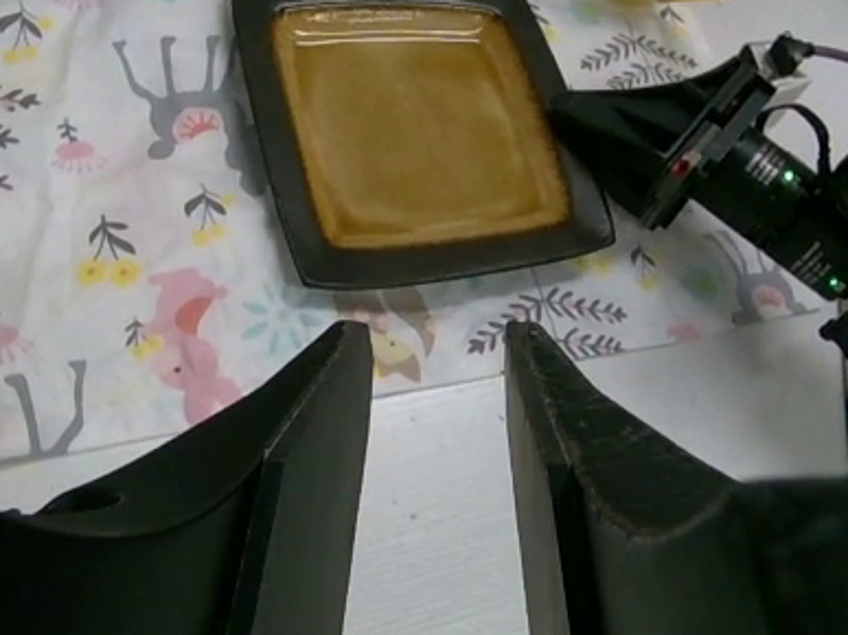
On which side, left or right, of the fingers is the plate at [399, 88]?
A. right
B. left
B. left
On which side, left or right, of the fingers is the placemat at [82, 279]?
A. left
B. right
A. left
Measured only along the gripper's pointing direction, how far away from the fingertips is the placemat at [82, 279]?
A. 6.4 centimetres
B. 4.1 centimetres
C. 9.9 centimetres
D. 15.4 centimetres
D. 15.4 centimetres
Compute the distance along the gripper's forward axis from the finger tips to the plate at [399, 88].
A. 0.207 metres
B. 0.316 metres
B. 0.316 metres
